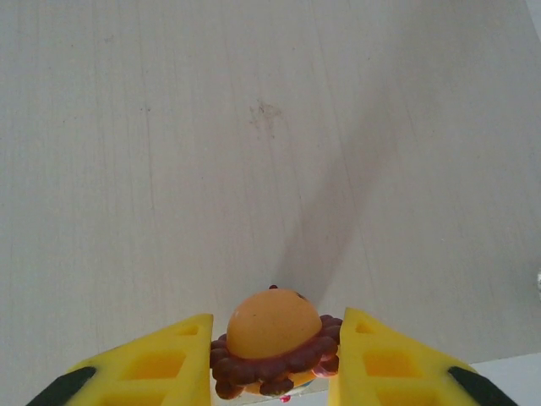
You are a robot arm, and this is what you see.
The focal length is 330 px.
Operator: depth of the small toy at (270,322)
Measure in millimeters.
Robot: Looks like 87 mm.
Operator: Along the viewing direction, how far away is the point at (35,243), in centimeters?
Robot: Around 12.8 cm.
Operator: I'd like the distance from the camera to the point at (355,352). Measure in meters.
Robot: It's about 0.070 m away.
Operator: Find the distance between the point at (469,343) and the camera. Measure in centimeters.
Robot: Approximately 12.3 cm.
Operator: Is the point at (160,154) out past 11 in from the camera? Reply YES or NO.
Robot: NO.
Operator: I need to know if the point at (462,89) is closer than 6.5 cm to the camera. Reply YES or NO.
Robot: NO.
